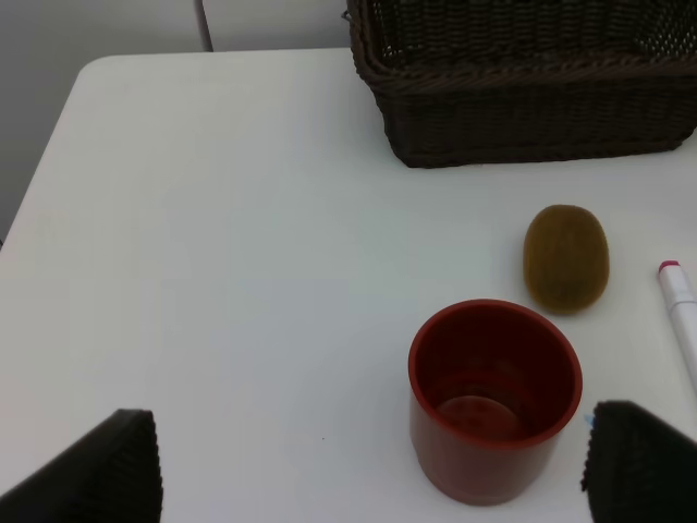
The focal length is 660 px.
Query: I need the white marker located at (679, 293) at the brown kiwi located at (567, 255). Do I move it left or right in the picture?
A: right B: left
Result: B
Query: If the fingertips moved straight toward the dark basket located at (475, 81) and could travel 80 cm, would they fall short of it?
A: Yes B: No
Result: B
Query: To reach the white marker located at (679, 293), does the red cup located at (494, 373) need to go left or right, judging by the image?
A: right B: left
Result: A
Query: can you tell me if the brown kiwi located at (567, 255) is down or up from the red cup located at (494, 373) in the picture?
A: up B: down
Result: A
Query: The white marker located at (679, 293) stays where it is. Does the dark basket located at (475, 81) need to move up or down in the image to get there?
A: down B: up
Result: A
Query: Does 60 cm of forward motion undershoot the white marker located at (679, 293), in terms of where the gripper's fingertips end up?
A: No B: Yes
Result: A
